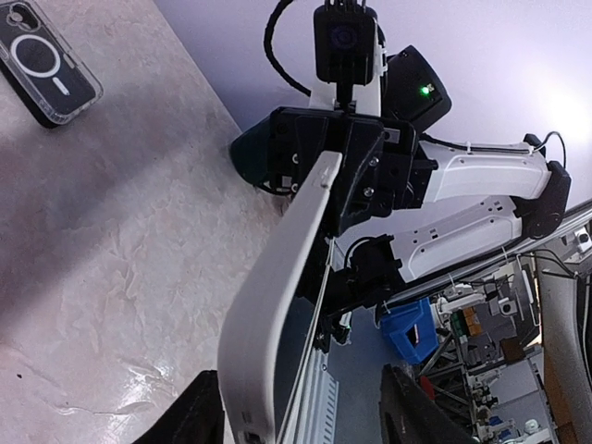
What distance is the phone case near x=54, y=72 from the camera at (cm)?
21.4 centimetres
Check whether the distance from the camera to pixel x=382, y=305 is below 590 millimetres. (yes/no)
no
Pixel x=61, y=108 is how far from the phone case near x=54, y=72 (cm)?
4.3 centimetres
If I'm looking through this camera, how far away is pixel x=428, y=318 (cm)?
84.4 centimetres
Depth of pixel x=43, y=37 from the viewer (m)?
0.207 metres
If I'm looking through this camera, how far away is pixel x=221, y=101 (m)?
0.574 metres
